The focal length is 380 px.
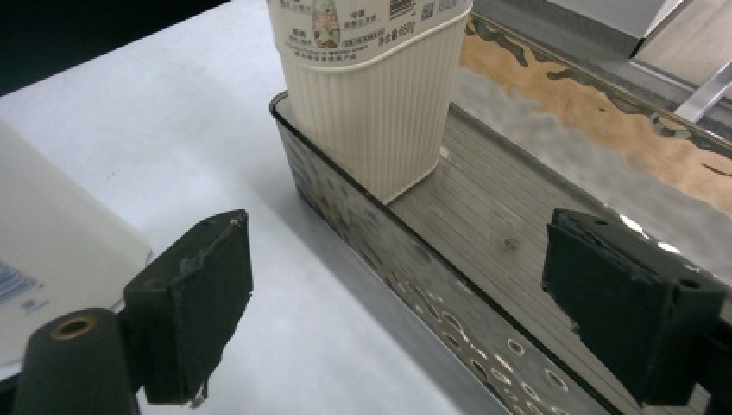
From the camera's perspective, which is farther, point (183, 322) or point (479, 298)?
point (479, 298)

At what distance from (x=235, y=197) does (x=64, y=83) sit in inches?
8.88

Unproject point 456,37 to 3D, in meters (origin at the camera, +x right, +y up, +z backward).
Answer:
(0.044, 0.082, -0.179)

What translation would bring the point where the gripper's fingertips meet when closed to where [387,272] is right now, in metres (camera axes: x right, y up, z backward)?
(0.004, -0.027, -0.093)

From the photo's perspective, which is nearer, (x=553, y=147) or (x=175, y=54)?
(x=553, y=147)

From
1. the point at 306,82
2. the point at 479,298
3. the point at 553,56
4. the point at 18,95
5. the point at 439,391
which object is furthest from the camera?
the point at 18,95

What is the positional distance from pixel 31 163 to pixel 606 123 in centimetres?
29.0

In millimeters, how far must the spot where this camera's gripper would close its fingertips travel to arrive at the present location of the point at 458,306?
63

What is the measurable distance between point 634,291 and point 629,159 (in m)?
0.191

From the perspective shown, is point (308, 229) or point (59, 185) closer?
point (59, 185)

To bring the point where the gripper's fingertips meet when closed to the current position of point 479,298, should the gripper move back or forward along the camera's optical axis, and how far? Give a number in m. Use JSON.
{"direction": "forward", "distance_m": 0.025}

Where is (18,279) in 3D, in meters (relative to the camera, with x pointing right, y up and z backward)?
(-0.155, -0.032, -0.167)

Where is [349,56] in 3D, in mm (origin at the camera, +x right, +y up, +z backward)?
(-6, 59, -146)

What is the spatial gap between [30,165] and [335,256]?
15.2 cm

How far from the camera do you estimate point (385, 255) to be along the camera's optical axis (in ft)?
0.624

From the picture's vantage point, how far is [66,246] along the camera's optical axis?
0.577 feet

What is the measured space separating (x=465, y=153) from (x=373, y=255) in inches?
4.72

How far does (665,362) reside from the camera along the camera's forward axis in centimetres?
6.5

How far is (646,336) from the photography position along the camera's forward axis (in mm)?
67

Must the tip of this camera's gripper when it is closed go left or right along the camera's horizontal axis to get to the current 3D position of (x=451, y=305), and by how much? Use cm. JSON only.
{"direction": "right", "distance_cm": 2.8}

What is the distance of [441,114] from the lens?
0.710 feet

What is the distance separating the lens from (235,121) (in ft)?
0.995

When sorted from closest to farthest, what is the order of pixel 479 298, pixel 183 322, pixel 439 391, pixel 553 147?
pixel 183 322 → pixel 479 298 → pixel 439 391 → pixel 553 147

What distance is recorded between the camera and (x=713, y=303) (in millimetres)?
62

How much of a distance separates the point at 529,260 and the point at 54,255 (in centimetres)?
25.1

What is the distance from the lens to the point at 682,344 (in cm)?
6.4

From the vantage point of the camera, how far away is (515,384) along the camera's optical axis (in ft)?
0.519
